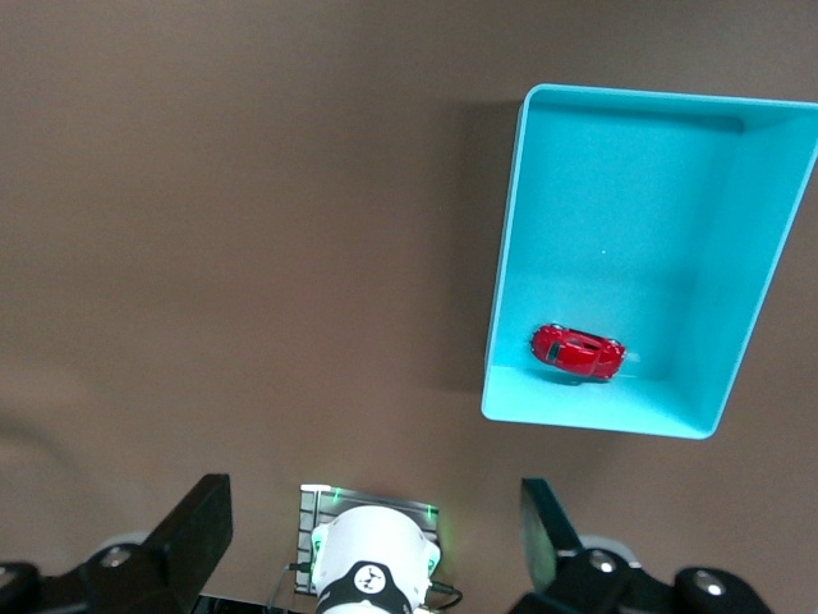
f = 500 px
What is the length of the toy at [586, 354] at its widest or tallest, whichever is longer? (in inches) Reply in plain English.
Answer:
Tip to tip, the toy at [586, 354] measures about 4.0 inches.
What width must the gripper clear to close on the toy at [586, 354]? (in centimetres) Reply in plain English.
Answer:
For the toy at [586, 354], the width is 4.6 centimetres.
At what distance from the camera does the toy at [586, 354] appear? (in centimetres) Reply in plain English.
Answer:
In camera coordinates, the toy at [586, 354] has a depth of 54.3 centimetres.
